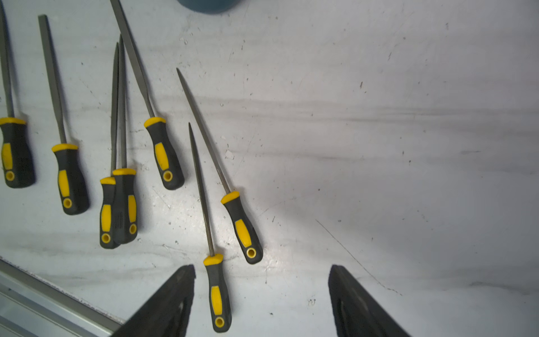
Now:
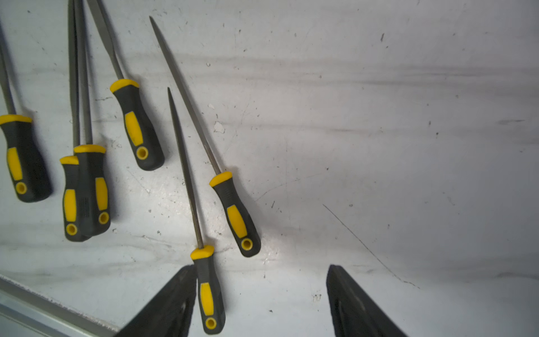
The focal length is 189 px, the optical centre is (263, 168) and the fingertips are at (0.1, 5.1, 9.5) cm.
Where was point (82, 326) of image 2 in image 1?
[105, 325]
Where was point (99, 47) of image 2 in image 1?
[135, 91]
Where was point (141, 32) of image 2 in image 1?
[169, 80]
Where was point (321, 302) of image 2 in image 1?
[316, 306]
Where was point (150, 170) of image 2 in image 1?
[172, 190]
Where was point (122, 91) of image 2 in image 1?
[153, 126]
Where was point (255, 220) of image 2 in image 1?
[258, 232]
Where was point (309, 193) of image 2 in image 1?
[304, 210]
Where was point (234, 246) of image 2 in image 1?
[240, 255]
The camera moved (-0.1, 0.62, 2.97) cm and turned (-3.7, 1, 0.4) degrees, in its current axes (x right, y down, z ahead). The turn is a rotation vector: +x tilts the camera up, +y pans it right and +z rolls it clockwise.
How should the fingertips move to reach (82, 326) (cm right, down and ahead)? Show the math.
Match in image 1: (105, 325)
Lens distortion: small
With the camera's turn undone = (105, 325) rotated by (3.7, -1, -0.4) degrees = (108, 308)
Shift in x = 108 − 82 = 26 px
Pixels from centre = 108 − 263 = -155 px
Depth = (focal length × move right − pixels from centre × move ahead) ÷ shift = (189 × (-0.1) − (-155) × 2.97) ÷ 26 = (-18.9 − (-460.35)) ÷ 26 = 441.45 ÷ 26 = 17.0 cm
Right of the camera ≈ -16.4 cm
Down from the camera ≈ 13.3 cm
From the fingertips = (right, down, depth) − fingertips = (-16.4, 13.3, 17.0) − (0.1, 5.1, 9.5) = (-16.5, 8.2, 7.5) cm
Between the fingers? no
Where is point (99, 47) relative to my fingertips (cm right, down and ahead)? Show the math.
Match in image 1: (135, 91)
Lens distortion: small
With the camera's turn undone = (135, 91) rotated by (3.7, -1, -0.4) degrees = (126, 76)
Shift in y = 76 − 47 = 29 px
Pixels from centre = 76 − 168 = -92 px
Depth = (focal length × move down − pixels from centre × move ahead) ÷ shift = (189 × 0.62 − (-92) × 2.97) ÷ 29 = (117.18 − (-273.24)) ÷ 29 = 390.42 ÷ 29 = 13.5 cm
Right of the camera ≈ -11.8 cm
Down from the camera ≈ -8.1 cm
From the fingertips = (right, down, depth) − fingertips = (-11.8, -8.1, 13.5) − (0.1, 5.1, 9.5) = (-11.9, -13.2, 4.0) cm
Between the fingers? no
